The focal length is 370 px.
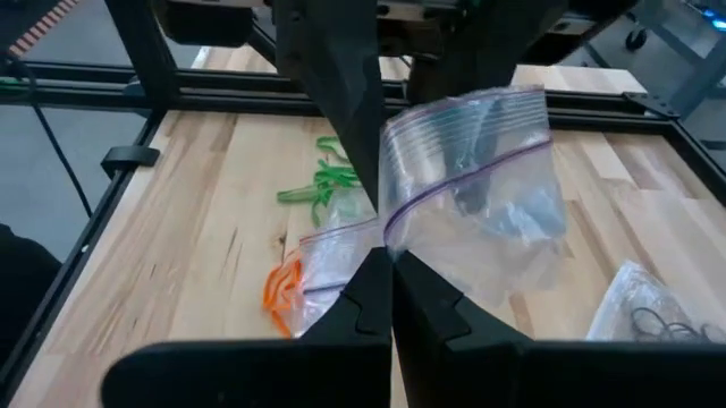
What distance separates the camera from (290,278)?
343mm

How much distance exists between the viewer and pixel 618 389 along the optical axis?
0.038 meters

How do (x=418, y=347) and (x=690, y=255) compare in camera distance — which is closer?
(x=418, y=347)

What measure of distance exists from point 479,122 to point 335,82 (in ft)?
0.158

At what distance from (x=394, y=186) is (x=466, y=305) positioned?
4.6cm

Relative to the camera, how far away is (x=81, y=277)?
335mm

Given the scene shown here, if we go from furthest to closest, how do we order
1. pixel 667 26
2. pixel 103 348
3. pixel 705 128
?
1. pixel 705 128
2. pixel 667 26
3. pixel 103 348

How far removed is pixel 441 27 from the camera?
16.1cm

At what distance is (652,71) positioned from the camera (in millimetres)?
2126

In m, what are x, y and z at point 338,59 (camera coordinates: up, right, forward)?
(0.043, -0.007, 0.113)

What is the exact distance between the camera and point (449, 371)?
2.40 inches

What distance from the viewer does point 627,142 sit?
0.527 meters

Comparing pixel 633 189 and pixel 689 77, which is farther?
pixel 689 77

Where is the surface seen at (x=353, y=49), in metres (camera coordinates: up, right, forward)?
(0.047, -0.003, 0.114)

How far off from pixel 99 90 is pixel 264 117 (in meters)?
0.221

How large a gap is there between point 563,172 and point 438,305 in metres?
0.476

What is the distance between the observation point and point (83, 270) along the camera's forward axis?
13.34 inches
